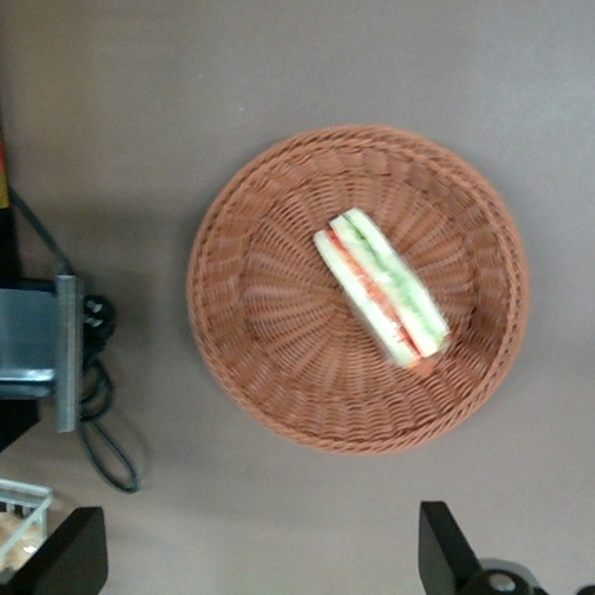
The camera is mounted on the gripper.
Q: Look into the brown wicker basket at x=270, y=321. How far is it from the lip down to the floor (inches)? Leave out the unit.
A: 1.7
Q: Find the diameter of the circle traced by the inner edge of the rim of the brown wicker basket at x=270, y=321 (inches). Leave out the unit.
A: 10.8
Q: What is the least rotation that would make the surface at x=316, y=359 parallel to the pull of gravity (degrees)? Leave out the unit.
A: 88
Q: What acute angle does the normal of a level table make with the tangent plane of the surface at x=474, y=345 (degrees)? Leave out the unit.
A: 30
